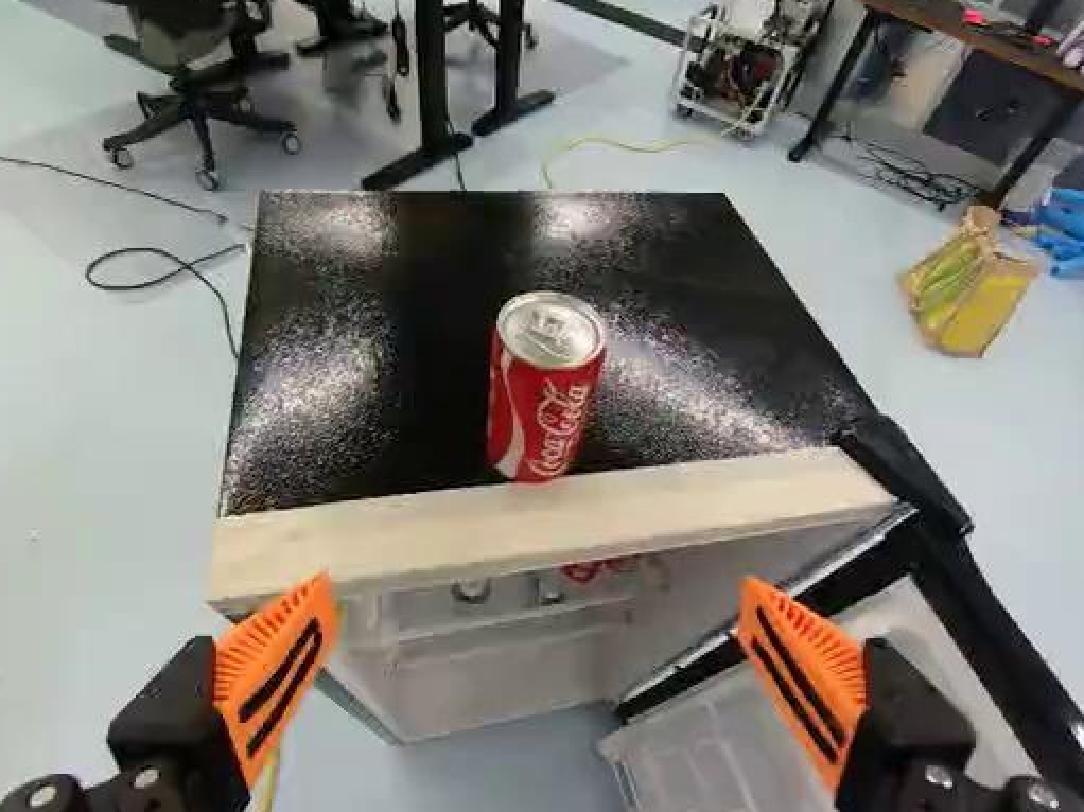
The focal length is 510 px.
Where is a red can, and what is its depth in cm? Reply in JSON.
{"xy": [548, 348], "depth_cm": 24.8}
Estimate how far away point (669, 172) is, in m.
2.264
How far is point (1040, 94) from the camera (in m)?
2.211
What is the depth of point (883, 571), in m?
0.378
